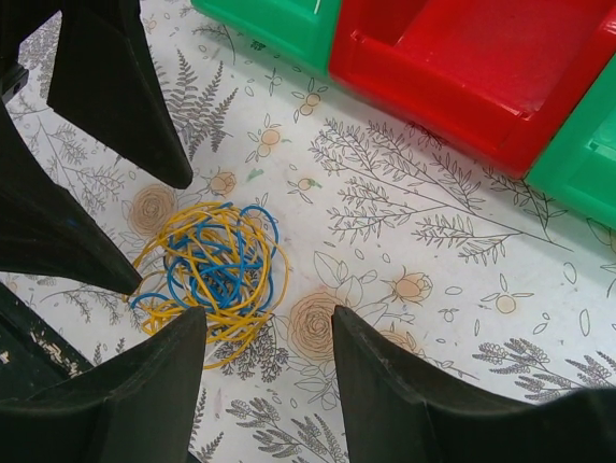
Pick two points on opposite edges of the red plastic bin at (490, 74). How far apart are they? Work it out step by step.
Real span ≈ 11.1 cm
Opposite edges: (352, 88), (588, 88)
Apparent span = 588 - 352 = 236 px
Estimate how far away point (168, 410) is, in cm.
9.7
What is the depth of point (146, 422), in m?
0.082
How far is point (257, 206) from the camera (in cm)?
27.4
